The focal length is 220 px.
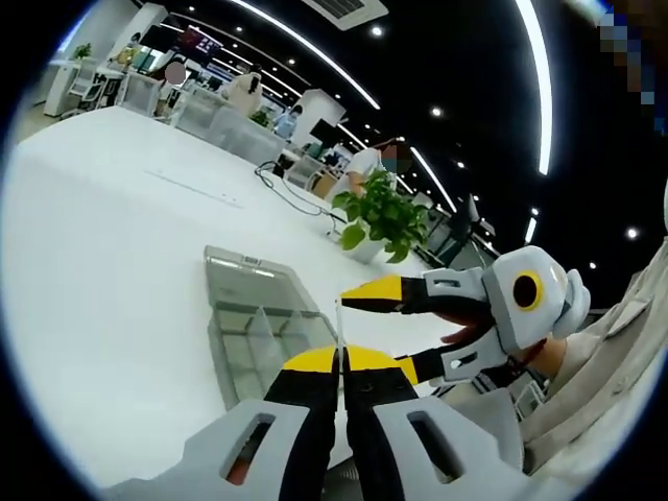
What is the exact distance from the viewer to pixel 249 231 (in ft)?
1.53

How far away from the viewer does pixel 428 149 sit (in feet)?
15.16

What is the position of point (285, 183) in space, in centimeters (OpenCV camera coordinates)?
(-28.1, -34.7, 109.5)

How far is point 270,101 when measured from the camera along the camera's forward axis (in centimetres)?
489.9

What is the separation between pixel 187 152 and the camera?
1.893 feet

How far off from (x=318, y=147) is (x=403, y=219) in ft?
11.71

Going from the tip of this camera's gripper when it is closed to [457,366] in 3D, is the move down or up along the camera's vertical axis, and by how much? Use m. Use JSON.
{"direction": "down", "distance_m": 0.027}

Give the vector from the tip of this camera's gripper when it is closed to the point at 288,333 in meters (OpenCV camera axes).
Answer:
(-0.073, 0.057, 0.165)

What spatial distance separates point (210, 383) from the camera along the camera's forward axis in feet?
0.52

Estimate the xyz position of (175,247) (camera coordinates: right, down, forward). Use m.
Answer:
(-0.247, -0.002, 0.267)

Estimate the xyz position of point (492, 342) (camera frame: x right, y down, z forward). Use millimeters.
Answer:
(120, 73, 130)

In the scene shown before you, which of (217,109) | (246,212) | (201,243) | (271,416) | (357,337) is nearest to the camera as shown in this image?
(271,416)

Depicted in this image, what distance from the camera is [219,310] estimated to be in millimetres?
208

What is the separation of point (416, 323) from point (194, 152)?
0.97m

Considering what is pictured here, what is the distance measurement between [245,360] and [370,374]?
19.1 cm

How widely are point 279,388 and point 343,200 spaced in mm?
690

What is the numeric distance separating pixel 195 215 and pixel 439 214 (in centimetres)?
574.3

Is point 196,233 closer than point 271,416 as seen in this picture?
No

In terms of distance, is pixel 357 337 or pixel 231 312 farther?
pixel 357 337

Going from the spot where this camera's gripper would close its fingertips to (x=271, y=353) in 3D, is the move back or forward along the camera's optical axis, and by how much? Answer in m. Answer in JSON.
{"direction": "forward", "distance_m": 0.085}

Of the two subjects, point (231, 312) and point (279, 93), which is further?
point (279, 93)

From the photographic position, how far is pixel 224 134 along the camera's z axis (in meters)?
0.88

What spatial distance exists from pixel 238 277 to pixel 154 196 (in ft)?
0.85

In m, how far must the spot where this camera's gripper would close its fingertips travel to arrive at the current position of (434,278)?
0.10

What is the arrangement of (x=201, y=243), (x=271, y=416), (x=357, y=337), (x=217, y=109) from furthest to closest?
(x=217, y=109) → (x=357, y=337) → (x=201, y=243) → (x=271, y=416)

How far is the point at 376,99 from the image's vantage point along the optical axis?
391.3 centimetres

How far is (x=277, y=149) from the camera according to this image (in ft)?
3.66
